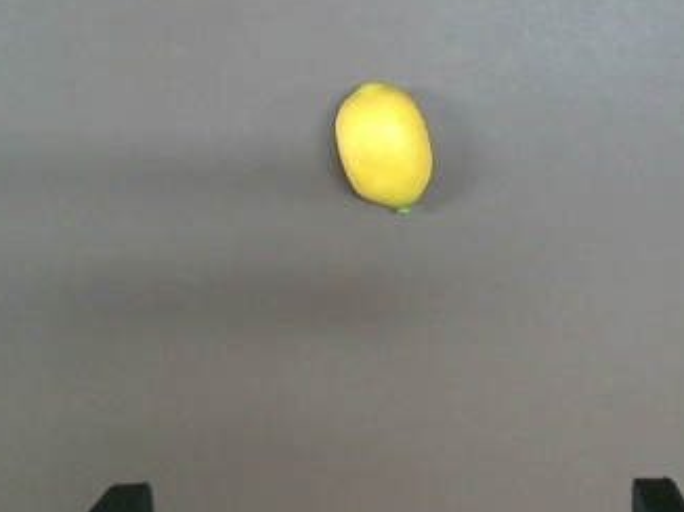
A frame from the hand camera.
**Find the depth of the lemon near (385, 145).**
about 53.1 centimeters

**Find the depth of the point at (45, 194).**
about 62.4 centimeters

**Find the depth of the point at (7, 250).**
about 63.7 centimeters

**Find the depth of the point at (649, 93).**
about 54.8 centimeters

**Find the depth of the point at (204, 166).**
about 60.3 centimeters

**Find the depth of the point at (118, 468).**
about 66.7 centimeters

